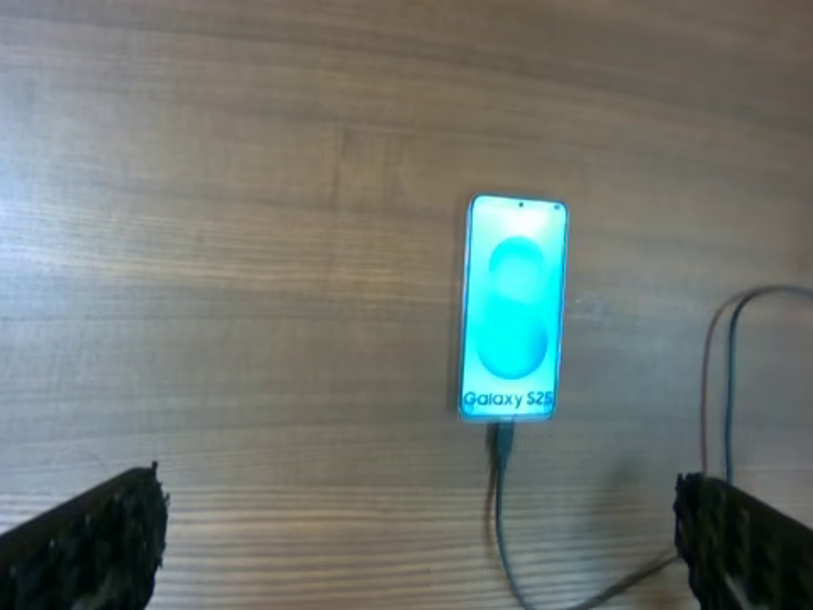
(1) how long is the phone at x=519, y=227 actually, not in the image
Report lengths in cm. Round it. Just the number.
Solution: 15
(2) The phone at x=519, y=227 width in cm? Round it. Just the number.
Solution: 7
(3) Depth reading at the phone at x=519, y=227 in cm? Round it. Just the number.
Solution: 36
